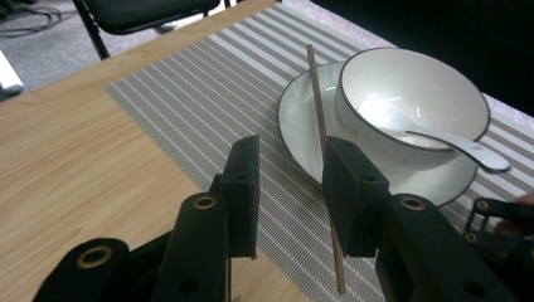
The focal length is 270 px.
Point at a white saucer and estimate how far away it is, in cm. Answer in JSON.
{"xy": [438, 184], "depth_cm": 23.0}
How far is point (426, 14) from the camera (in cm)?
98.6
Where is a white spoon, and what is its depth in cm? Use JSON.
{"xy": [386, 117], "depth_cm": 24.7}
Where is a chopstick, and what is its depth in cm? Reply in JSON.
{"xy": [316, 95], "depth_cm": 27.4}
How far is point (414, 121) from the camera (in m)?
0.24
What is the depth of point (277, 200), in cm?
23.3
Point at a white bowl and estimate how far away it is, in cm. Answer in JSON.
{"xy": [393, 77], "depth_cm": 25.0}
